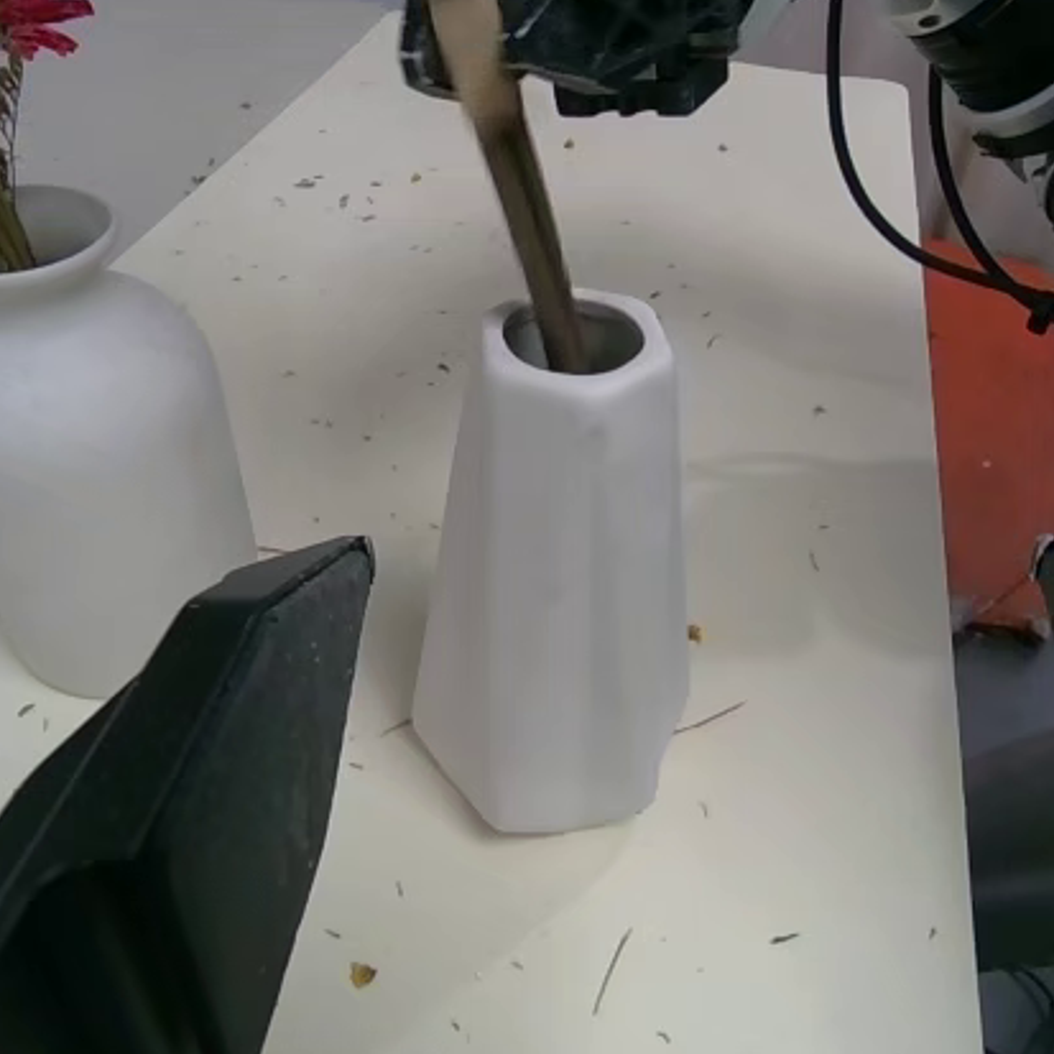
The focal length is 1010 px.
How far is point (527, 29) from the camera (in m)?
0.16
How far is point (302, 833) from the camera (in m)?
0.08
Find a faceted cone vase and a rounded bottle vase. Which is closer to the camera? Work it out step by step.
Faceted cone vase: at (549, 570), depth ≈ 21.5 cm
Rounded bottle vase: at (52, 473), depth ≈ 23.8 cm
Comparison: 21.5 < 23.8
Closer: faceted cone vase
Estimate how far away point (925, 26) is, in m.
0.32
